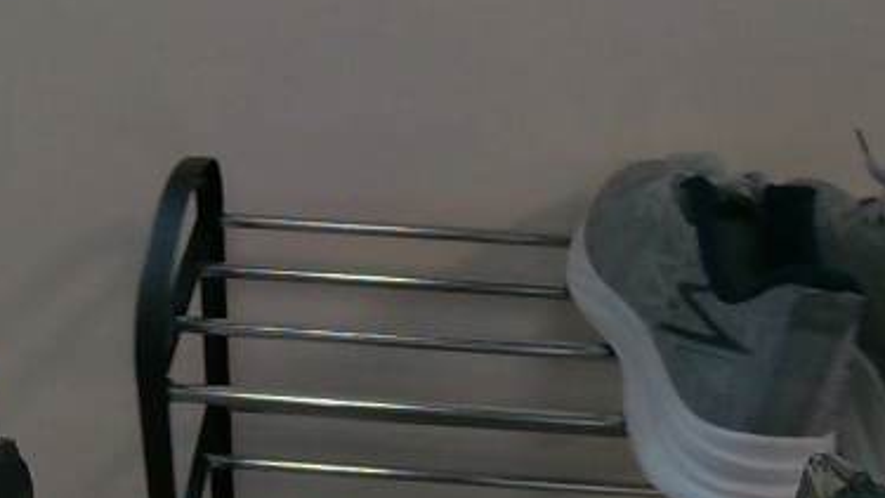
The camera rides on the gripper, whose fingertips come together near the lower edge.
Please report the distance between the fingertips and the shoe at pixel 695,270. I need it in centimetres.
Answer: approx. 30.3 cm
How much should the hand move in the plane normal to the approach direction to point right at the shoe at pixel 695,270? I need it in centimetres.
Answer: right 14.0 cm, down 11.4 cm
